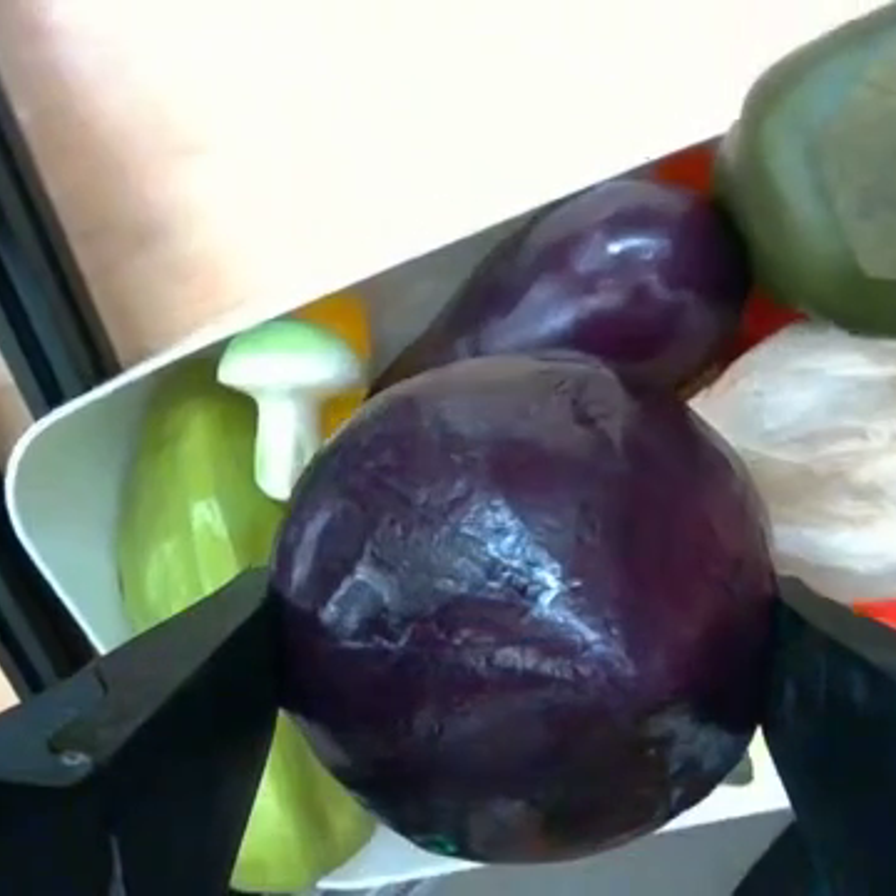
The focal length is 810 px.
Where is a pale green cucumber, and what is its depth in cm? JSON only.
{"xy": [187, 499], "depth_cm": 16.8}
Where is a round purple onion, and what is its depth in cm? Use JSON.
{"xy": [523, 598], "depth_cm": 8.4}
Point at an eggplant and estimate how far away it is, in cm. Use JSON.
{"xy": [613, 262], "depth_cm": 13.8}
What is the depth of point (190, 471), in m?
0.170
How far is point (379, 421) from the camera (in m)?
0.096
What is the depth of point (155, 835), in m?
0.064
